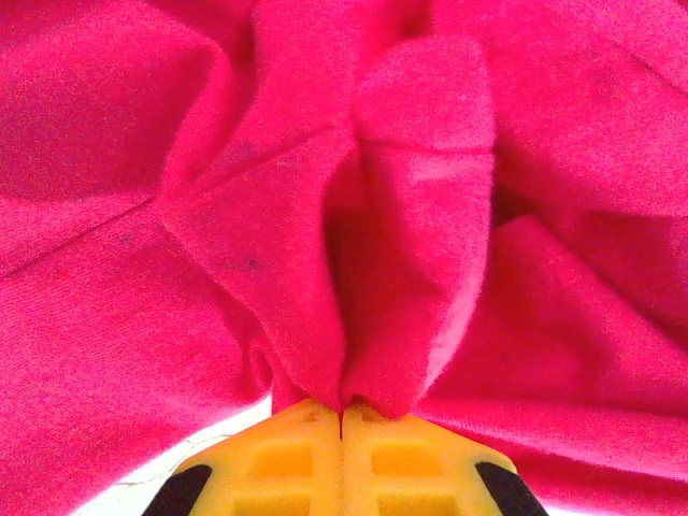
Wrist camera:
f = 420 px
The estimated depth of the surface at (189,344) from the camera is 10.5 cm.
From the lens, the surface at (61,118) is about 9.0 cm away.
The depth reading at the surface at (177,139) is 8.9 cm.
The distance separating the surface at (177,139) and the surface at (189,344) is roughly 4.9 cm.
